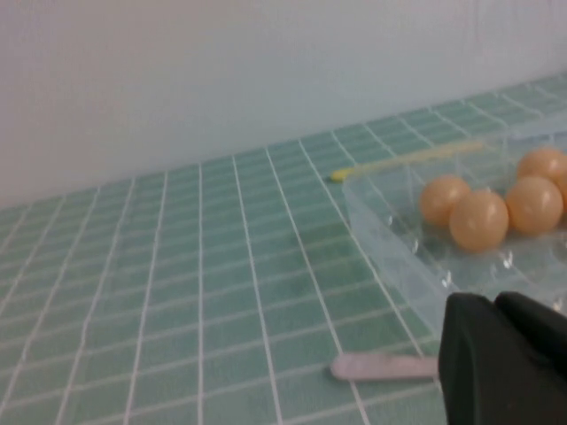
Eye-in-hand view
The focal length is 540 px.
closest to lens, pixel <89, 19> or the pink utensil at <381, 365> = pink utensil at <381, 365>
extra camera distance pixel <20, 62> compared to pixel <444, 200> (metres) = 0.241
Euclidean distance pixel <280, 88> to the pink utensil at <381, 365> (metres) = 0.503
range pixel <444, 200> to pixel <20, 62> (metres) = 0.555
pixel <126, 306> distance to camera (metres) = 0.473
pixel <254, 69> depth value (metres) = 0.735
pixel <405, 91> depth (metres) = 0.783
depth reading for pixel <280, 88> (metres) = 0.752
